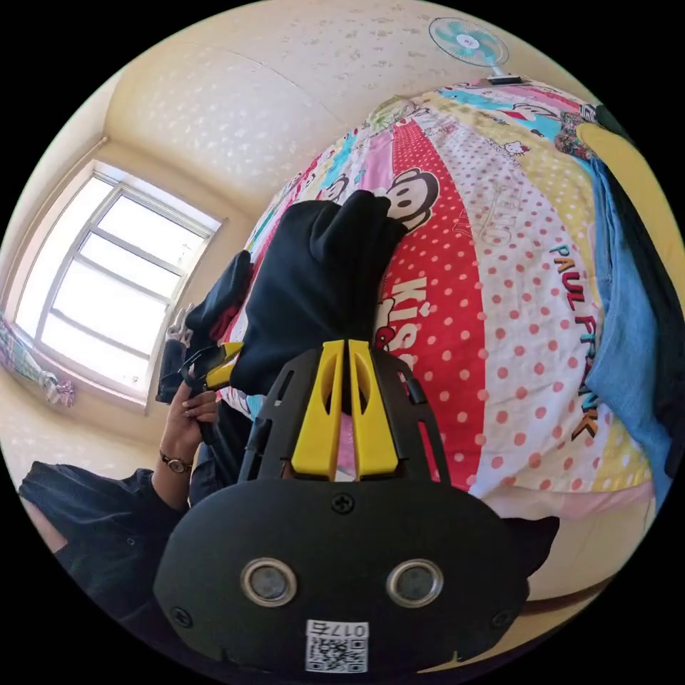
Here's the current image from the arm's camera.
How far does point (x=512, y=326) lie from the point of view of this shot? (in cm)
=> 13.5
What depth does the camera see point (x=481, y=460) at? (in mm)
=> 119
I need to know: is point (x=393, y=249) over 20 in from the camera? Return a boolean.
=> False
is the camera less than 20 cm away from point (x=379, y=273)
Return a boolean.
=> False
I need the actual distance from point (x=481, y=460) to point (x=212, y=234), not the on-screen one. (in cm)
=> 256.1
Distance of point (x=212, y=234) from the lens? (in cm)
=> 168.6
